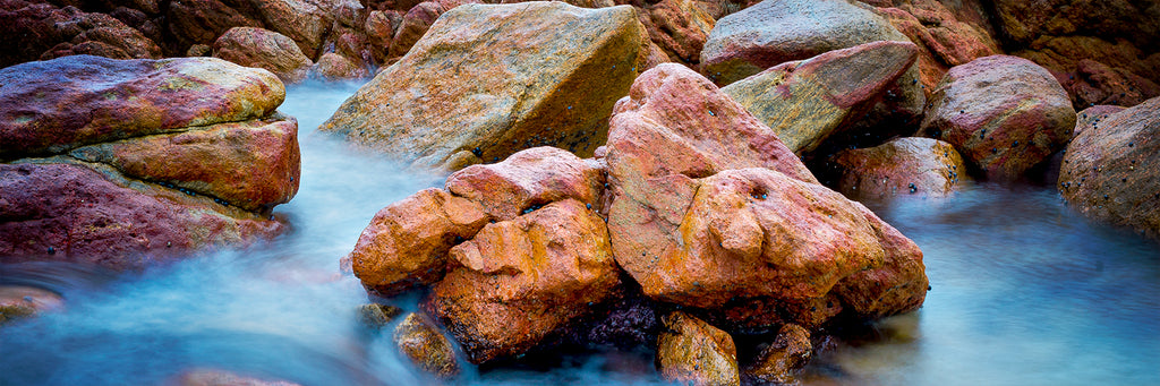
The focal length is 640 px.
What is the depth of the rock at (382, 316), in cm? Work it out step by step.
Edges: (358, 308), (398, 315)
Physical span ~ 31.5 cm
Apparent span = sqrt((398 - 358)**2 + (315 - 308)**2) = 41 px
Distance from the camera = focal length * physical span / apparent span = 640 * 31.5 / 41 = 491.7 cm
